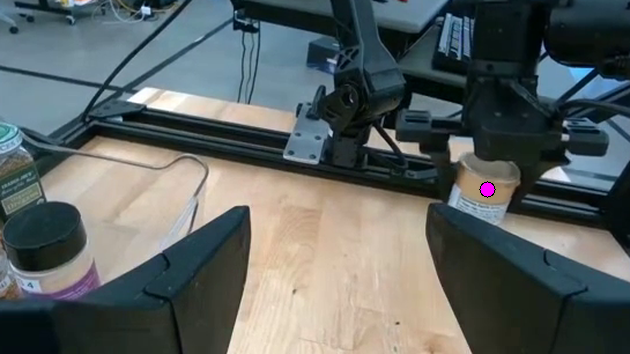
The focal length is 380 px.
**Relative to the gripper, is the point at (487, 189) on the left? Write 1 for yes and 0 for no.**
0

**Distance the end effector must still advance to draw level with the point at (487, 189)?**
9.2in

